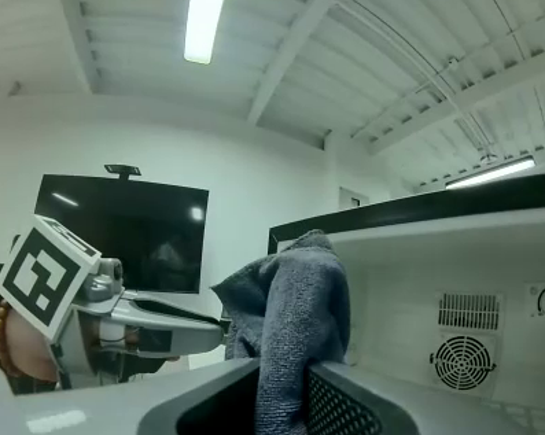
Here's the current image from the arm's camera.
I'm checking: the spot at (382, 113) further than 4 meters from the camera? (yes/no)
No.
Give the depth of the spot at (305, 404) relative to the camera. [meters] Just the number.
0.07
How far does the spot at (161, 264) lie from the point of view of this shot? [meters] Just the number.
1.24
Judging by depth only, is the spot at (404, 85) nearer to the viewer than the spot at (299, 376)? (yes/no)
No.
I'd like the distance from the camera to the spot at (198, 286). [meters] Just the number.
1.28
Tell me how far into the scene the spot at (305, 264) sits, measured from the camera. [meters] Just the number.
0.11
